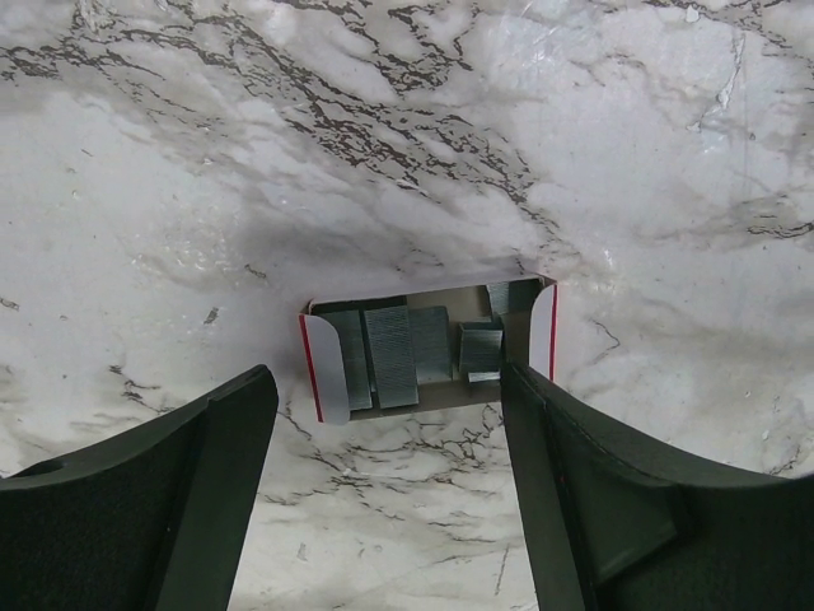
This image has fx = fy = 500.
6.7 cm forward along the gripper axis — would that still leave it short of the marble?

no

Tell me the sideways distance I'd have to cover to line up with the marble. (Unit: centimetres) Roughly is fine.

4 left

